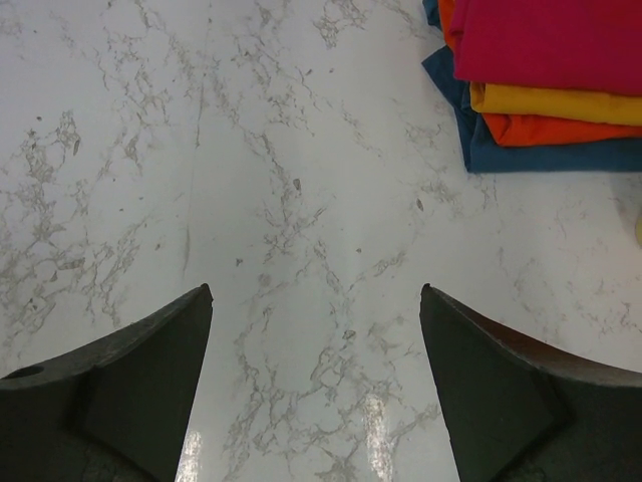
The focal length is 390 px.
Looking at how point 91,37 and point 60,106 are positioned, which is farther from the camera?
point 91,37

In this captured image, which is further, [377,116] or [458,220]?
[377,116]

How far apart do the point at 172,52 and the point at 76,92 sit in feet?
0.393

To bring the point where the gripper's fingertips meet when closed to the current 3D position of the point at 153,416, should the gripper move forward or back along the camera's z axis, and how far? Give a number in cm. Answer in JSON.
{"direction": "back", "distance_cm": 5.1}

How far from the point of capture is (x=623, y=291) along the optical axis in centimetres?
37.3

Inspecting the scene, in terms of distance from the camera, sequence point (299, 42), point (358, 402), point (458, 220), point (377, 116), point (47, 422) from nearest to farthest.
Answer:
point (47, 422)
point (358, 402)
point (458, 220)
point (377, 116)
point (299, 42)

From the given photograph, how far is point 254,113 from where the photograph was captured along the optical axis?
440mm

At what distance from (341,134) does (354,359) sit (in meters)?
0.238

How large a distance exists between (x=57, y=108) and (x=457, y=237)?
46.7cm

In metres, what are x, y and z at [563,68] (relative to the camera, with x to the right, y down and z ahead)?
(0.215, -0.152, 0.341)

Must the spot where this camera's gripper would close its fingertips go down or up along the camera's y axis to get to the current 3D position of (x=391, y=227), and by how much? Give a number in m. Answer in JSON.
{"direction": "up", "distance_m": 0.035}

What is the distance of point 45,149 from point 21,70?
0.391 feet

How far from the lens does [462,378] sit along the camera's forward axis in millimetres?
105

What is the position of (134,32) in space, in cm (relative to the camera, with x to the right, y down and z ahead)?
(-22.8, -25.9, 48.0)

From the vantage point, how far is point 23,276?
0.384m

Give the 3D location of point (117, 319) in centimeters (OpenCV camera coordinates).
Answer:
(-19.1, 7.4, 37.0)

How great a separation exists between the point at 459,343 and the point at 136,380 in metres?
0.082

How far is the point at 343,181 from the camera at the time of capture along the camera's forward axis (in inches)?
16.25

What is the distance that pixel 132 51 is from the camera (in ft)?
1.545

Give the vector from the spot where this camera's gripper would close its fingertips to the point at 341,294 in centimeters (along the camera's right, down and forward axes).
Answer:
(2.3, 3.0, 22.6)

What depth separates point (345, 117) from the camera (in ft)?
1.435

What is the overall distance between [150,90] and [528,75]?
1.305 feet

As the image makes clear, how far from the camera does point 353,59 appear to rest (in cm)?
46.3

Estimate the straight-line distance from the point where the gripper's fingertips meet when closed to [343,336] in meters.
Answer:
0.226

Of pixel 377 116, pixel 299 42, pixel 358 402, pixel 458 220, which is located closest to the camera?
pixel 358 402

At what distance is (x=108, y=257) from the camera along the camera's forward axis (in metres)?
0.390

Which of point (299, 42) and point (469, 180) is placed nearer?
point (469, 180)
